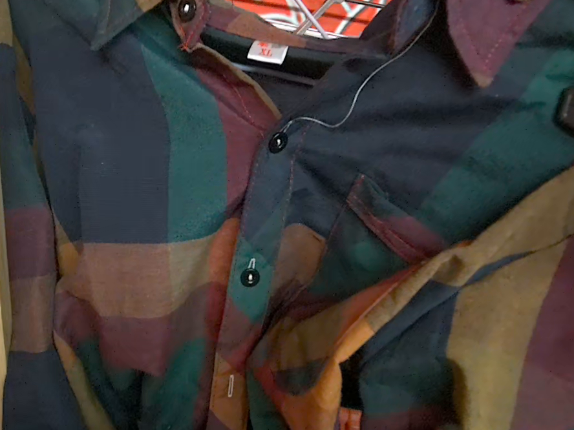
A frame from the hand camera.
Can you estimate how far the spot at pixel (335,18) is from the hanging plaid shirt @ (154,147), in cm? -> 31.4 cm
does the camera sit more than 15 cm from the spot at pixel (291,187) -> Yes
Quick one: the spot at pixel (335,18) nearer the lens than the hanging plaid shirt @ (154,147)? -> No
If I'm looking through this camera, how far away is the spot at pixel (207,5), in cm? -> 22.7 cm
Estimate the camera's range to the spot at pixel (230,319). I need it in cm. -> 27.9 cm
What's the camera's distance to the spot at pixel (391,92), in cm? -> 22.8 cm
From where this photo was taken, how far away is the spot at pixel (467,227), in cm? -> 23.4 cm
